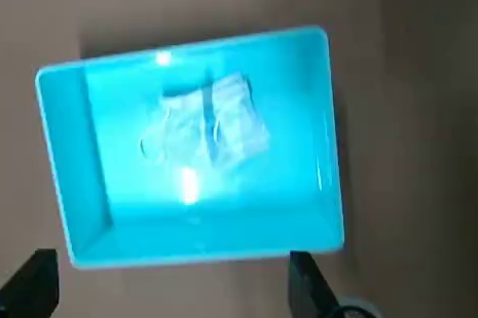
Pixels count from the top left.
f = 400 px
**Question:** Looking down from my wrist, is the square cyan-blue plastic box located at [72, 184] off to my left? (Y/N)
**Answer:** Y

**Question:** Estimate how much forward motion is left before the fingertips come level with the square cyan-blue plastic box located at [72, 184]. Use m.
**Answer:** Roughly 0.326 m.

